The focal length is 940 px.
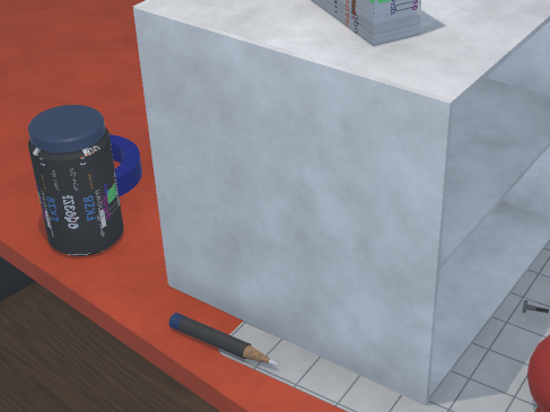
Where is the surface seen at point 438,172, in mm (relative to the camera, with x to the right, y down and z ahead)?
(115, -24, 650)

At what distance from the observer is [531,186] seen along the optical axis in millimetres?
978

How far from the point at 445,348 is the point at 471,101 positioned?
247 mm

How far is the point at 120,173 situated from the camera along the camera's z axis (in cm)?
105.0

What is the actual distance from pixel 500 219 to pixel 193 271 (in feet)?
1.10

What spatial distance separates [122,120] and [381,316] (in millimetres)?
552

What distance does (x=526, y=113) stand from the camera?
885mm

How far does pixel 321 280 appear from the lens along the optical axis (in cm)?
78.4

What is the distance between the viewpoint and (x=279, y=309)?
83.8 cm

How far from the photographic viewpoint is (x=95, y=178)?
36.24 inches

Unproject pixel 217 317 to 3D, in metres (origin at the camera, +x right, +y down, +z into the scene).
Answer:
(-0.053, 0.105, 0.885)

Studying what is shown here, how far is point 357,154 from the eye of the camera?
2.260 feet

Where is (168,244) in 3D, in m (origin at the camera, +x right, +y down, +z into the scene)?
(-0.099, 0.036, 0.890)

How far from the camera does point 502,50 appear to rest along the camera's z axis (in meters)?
0.68

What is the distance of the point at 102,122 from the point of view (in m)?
0.92
